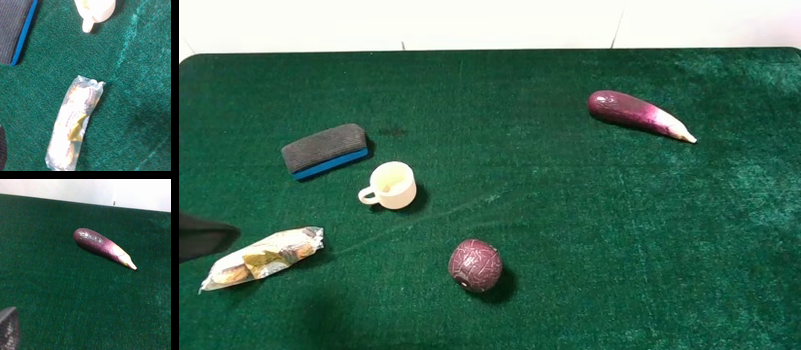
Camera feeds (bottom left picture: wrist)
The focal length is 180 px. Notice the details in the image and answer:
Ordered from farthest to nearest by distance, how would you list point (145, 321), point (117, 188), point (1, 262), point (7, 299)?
1. point (117, 188)
2. point (1, 262)
3. point (7, 299)
4. point (145, 321)

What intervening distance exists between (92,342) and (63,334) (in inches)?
2.28

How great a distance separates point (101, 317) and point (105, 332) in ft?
0.103

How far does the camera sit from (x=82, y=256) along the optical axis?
497mm

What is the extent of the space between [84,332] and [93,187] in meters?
0.498

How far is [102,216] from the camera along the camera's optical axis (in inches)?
24.46

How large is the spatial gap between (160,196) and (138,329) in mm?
467

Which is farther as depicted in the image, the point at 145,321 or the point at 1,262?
the point at 1,262

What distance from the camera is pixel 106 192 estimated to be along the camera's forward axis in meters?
0.635

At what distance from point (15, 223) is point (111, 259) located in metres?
0.346

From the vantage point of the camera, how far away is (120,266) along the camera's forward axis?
466 mm

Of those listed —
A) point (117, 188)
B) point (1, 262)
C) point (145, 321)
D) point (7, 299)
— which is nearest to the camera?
point (145, 321)

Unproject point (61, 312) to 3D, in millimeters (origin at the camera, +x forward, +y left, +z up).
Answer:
(390, 52, -102)

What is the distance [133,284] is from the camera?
0.428m

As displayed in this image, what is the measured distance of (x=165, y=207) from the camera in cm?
62.4

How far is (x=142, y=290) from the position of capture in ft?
1.365

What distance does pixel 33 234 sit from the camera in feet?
1.840

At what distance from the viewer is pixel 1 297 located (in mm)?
422

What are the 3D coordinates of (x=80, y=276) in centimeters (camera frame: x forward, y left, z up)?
(45.0, 1.3, -2.9)

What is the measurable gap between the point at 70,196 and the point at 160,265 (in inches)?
16.81

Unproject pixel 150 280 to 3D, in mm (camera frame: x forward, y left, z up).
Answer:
(433, -159, -39)

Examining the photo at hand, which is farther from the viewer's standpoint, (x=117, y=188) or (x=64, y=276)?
(x=117, y=188)
